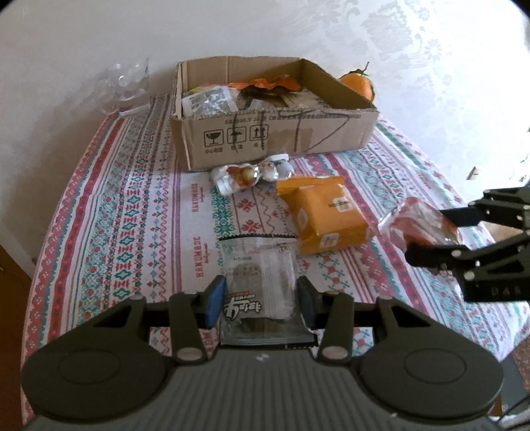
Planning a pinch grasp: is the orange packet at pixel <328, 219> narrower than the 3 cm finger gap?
No

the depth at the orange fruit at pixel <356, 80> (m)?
Approximately 0.401 m

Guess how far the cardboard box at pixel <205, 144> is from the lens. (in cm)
Approximately 24.3 cm

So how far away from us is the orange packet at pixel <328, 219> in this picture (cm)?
Approximately 20.0 cm

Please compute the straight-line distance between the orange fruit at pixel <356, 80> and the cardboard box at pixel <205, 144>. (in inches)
Approximately 13.9 in

